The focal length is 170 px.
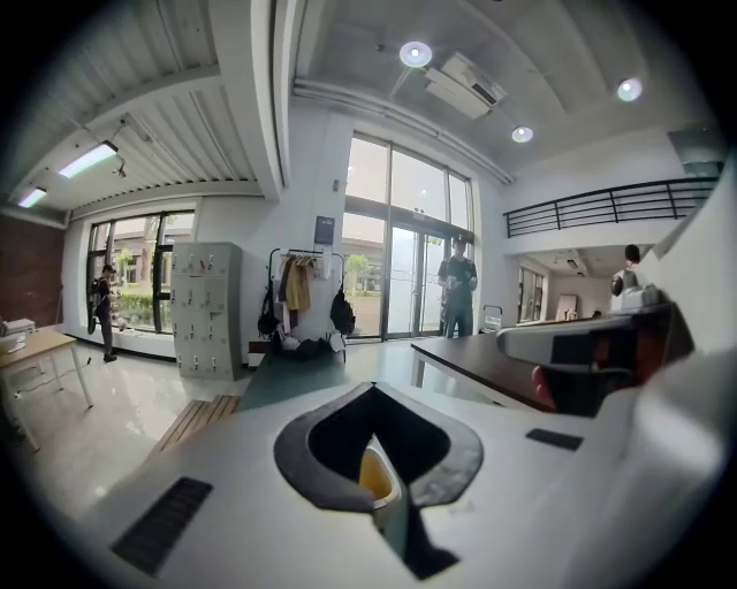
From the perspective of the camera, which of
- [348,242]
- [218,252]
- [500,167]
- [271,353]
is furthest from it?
[500,167]

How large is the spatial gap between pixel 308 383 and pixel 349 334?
0.96 meters

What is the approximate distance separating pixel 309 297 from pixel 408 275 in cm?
206.4

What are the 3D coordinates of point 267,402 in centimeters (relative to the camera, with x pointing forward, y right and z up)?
(128.1, -93.8, -95.7)

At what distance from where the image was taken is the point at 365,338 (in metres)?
3.29

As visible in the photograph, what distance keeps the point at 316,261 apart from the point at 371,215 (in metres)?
1.46

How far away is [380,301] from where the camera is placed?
11.192 feet

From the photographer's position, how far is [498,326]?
370.9cm

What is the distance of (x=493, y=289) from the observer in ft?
14.23

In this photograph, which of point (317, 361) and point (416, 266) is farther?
point (416, 266)

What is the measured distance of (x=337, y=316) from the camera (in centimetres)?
244.9

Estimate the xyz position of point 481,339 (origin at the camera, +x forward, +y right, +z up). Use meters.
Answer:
(1.029, 0.729, -0.294)

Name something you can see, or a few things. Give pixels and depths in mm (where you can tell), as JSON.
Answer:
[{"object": "railed mezzanine", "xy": [598, 205]}, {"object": "coat rack", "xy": [303, 303], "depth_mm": 2422}]

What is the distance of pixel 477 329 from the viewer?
4.20 metres

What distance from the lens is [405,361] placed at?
8.178ft

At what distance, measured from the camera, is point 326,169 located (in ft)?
8.39

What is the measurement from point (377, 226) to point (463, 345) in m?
2.91

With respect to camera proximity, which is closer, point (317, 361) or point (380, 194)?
point (317, 361)
